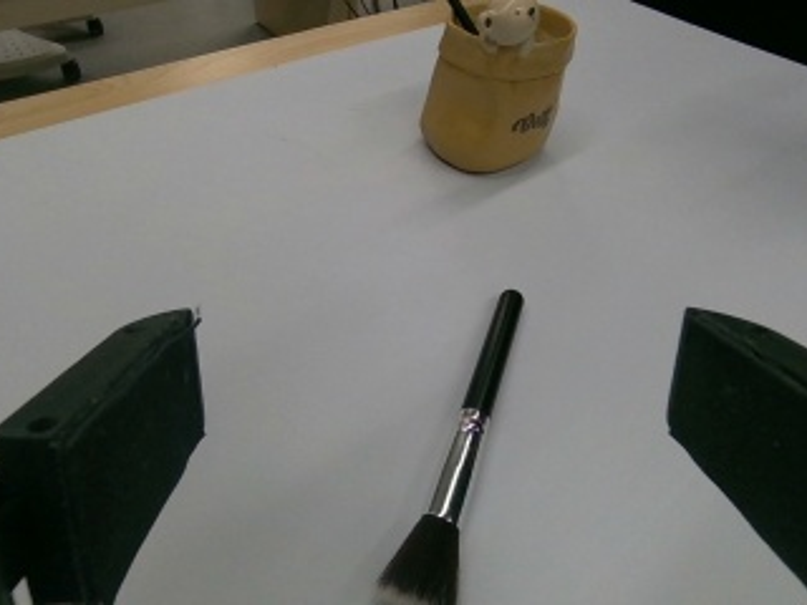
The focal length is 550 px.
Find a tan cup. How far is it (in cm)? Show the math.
Location: (490, 107)
Endpoints: (435, 71), (558, 101)
Apparent size = √((558 - 435)² + (101 - 71)²) = 127 px
Real size ≈ 7.4 cm
Depth = focal length × real size / apparent size = 550 × 7.4 / 127 = 32.0 cm
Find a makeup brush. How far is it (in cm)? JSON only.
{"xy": [417, 581], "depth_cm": 16.1}
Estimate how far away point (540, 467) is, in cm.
20.4
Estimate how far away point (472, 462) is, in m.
0.199
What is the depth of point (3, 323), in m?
0.240
